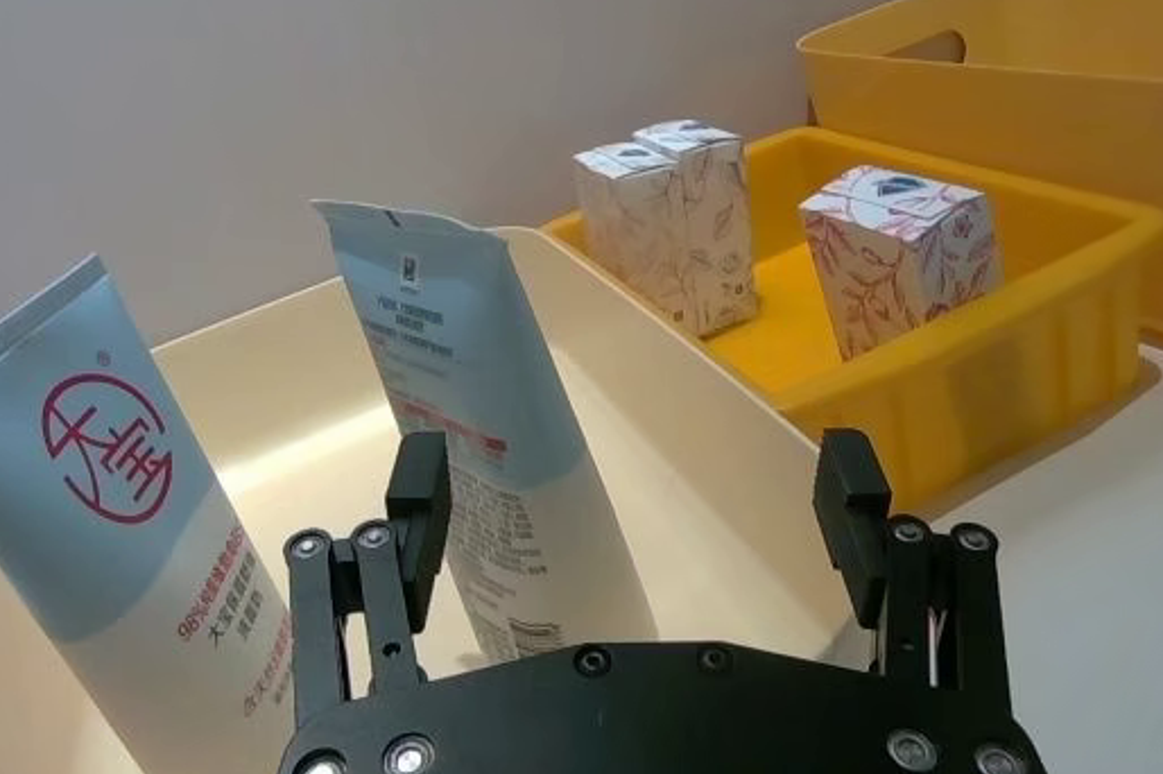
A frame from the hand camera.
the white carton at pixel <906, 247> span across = 0.07 m.
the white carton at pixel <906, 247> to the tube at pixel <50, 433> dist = 0.25 m.
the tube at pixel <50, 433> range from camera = 0.20 m.
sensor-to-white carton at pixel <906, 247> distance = 0.29 m.
